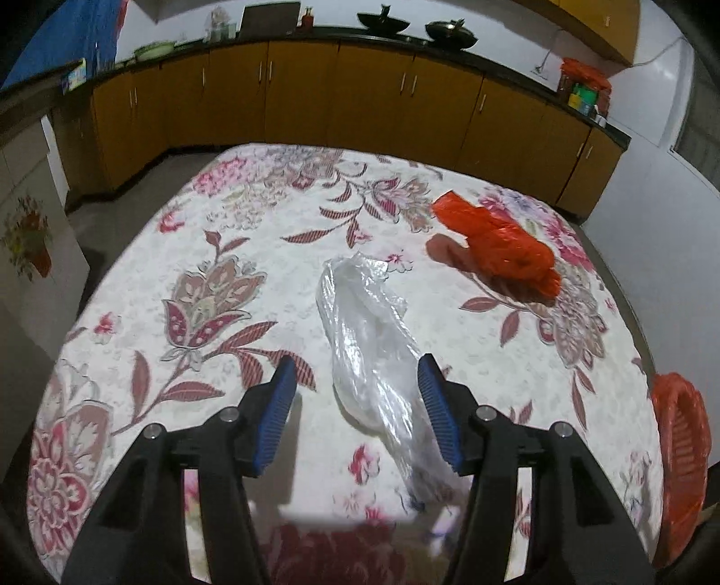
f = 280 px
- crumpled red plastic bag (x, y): (x=500, y=248)
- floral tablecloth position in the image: (x=203, y=234)
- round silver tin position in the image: round silver tin not visible
